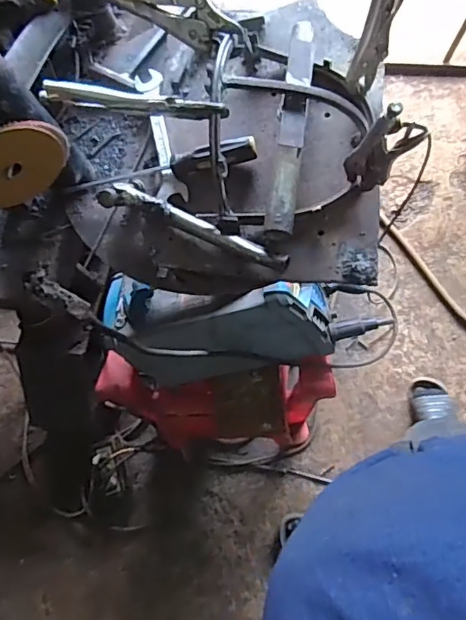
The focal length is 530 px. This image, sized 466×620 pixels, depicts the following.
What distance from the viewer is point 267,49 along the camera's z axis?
65.4 cm

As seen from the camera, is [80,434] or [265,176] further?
[80,434]

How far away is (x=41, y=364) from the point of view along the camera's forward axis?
4.282ft

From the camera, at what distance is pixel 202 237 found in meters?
0.612

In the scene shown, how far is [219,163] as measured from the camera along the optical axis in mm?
550

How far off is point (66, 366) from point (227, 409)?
1.323 feet

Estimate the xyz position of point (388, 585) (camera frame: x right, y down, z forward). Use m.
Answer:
(0.090, 0.152, 0.313)

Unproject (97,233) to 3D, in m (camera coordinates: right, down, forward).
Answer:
(-0.162, -0.101, 0.678)

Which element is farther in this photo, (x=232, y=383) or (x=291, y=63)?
(x=232, y=383)

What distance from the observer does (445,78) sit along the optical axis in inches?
59.51

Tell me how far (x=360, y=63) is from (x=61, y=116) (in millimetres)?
410

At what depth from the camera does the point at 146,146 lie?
0.697 metres

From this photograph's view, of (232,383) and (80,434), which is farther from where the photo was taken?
(80,434)

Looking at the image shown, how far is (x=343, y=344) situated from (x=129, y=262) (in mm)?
859

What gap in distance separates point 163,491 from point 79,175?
35.17 inches

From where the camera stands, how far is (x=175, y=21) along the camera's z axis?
0.587m

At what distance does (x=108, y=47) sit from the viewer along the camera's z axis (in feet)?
2.511

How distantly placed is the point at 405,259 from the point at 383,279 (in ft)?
0.268

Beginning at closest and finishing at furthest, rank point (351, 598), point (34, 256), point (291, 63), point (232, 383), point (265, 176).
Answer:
1. point (351, 598)
2. point (291, 63)
3. point (265, 176)
4. point (34, 256)
5. point (232, 383)

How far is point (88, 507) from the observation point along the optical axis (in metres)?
1.365

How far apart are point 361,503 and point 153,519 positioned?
1.028 meters

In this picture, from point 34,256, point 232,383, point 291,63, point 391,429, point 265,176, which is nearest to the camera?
point 291,63

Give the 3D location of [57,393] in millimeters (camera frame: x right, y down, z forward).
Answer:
(-396, 179, 1346)
